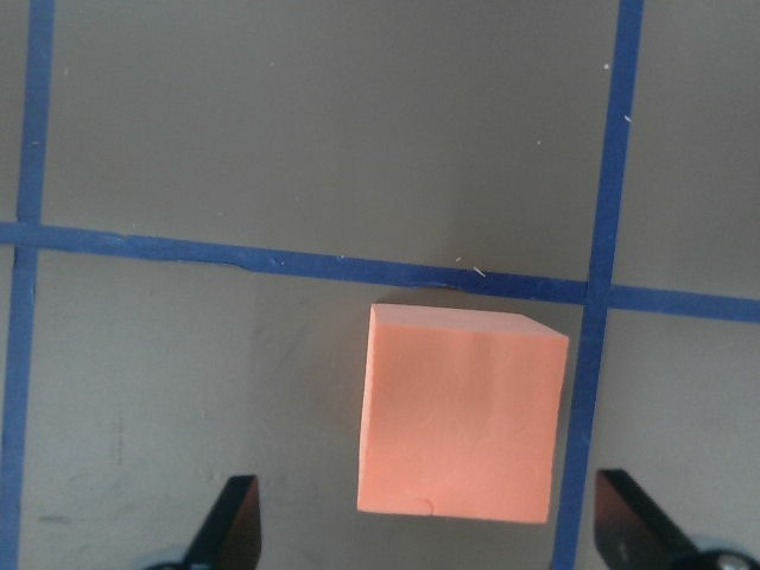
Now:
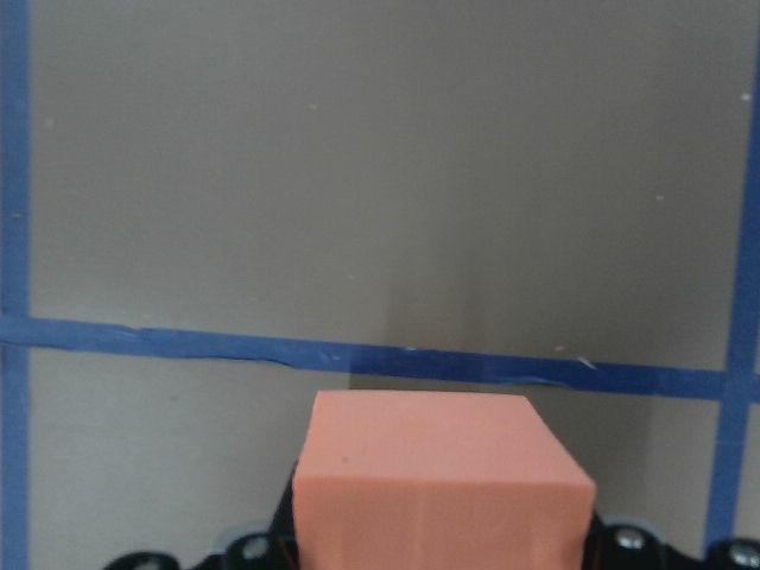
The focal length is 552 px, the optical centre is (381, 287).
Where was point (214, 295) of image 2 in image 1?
[188, 210]
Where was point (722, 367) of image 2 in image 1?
[586, 278]
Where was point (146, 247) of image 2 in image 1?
[136, 171]
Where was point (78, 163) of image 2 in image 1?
[86, 104]
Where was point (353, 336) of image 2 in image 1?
[296, 246]
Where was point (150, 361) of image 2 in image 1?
[134, 262]
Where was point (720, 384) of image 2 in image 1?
[584, 291]
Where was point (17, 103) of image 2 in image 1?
[41, 57]
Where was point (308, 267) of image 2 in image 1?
[262, 190]
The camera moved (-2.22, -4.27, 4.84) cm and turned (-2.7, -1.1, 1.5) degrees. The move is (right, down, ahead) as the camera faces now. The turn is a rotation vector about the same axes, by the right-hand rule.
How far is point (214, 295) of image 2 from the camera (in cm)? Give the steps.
In image 1: (188, 210)
Lens distortion: small
Without the rotation = (188, 210) rotated by (2.7, 1.1, -1.5) degrees = (196, 189)
Disparity in y = 189 − 295 = -106 px
Pixels from centre = 189 − 287 = -98 px
Depth = (focal length × move down − pixels from centre × move ahead) ÷ disparity = (552 × (-4.27) − (-98) × 4.84) ÷ (-106) = (-2357.04 − (-474.32)) ÷ (-106) = -1882.72 ÷ (-106) = 17.8 cm
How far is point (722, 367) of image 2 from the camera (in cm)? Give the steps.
In image 1: (586, 278)
Lens distortion: small
Without the rotation = (586, 278) rotated by (2.7, 1.1, -1.5) degrees = (598, 246)
Disparity in x = 598 − 722 = -124 px
Pixels from centre = 598 − 381 = 217 px
Depth = (focal length × move right − pixels from centre × move ahead) ÷ disparity = (552 × (-2.22) − 217 × 4.84) ÷ (-124) = (-1225.44 − 1050.28) ÷ (-124) = -2275.72 ÷ (-124) = 18.4 cm
